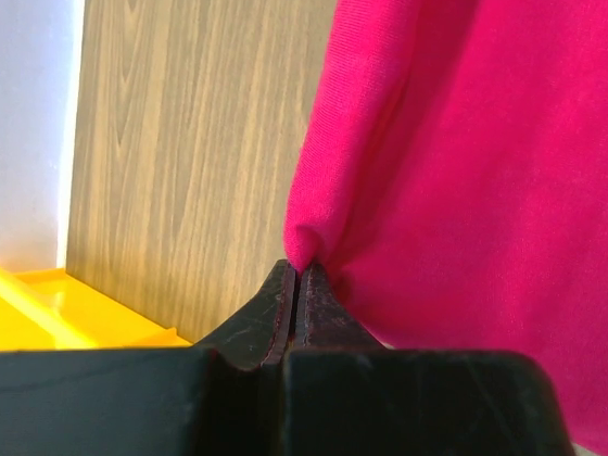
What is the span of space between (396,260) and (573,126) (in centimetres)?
7.8

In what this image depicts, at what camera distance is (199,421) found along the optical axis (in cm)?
3.7

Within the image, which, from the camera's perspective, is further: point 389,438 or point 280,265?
point 280,265

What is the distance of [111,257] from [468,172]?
279mm

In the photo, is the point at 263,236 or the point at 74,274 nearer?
the point at 263,236

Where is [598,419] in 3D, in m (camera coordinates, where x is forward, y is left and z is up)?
(0.140, -0.100, -0.065)

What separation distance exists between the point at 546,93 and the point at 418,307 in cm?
9.1

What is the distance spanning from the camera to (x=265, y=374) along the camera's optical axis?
50 millimetres

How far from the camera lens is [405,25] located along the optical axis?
0.462 feet

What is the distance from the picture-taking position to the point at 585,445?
0.476 feet

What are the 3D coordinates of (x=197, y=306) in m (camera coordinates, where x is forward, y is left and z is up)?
(0.277, 0.069, -0.051)

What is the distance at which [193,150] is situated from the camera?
26.3cm

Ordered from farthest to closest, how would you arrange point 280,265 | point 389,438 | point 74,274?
point 74,274
point 280,265
point 389,438

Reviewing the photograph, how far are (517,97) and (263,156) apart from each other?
0.128 m

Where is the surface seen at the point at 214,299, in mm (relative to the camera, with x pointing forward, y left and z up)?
(266, 55, -44)

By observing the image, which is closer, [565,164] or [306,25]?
[565,164]

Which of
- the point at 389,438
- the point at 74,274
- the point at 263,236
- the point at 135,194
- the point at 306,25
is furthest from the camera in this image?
the point at 74,274

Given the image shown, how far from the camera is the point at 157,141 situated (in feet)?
0.928

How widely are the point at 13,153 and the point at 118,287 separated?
13.7 centimetres

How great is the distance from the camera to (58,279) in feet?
1.154

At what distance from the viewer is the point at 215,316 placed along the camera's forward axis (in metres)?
0.267

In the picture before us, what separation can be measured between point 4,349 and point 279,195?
0.306 metres

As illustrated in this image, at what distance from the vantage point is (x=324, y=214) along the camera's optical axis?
0.135 meters
